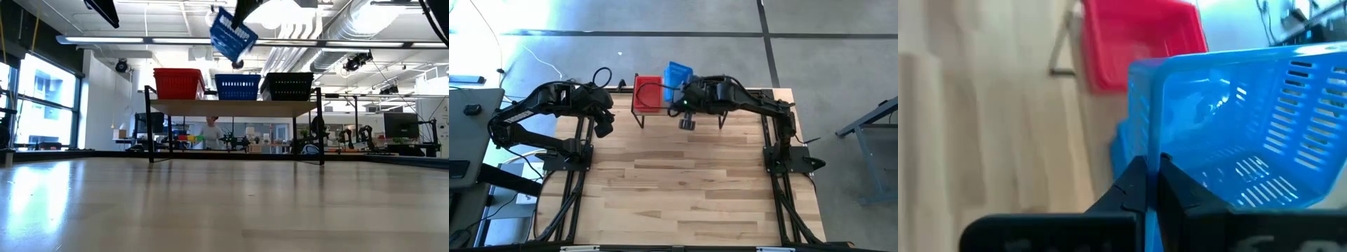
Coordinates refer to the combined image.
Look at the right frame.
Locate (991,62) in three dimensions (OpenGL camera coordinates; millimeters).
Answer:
(-223, 107, -373)

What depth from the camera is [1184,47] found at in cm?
36.5

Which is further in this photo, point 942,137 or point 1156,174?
point 942,137

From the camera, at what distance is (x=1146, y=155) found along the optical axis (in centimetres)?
9.1

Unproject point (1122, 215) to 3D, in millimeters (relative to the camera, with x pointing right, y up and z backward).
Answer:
(-1, -14, -36)

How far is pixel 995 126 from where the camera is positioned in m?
0.36

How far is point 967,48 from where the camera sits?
1.181 ft

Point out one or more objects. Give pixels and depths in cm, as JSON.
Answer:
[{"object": "shelf", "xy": [1098, 133], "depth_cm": 43.7}]

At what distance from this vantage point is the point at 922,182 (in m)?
0.30

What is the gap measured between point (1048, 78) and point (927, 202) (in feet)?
0.82

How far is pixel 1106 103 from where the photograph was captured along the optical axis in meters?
0.46

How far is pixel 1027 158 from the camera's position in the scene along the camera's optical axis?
0.37 m

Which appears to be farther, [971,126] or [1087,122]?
[1087,122]

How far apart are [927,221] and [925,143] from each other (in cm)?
10.2

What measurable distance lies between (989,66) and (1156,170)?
387mm

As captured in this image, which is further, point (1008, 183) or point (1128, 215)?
point (1008, 183)

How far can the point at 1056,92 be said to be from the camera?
416mm

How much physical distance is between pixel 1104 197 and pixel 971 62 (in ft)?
1.31
